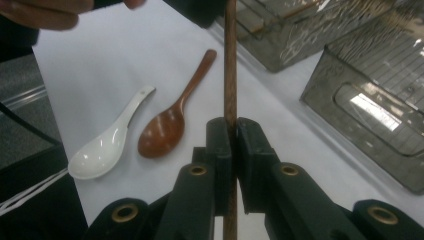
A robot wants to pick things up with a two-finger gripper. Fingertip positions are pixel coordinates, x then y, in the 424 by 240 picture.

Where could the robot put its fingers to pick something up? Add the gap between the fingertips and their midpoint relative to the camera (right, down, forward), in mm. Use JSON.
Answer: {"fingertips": [[109, 122], [145, 117]], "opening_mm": 41, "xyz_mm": [-96, 0, 248]}

